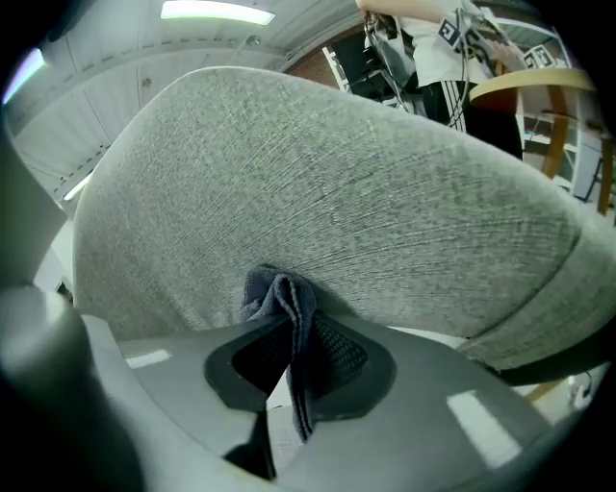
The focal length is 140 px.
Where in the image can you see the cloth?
(283, 306)

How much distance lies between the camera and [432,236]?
0.200 feet

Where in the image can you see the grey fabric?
(365, 193)
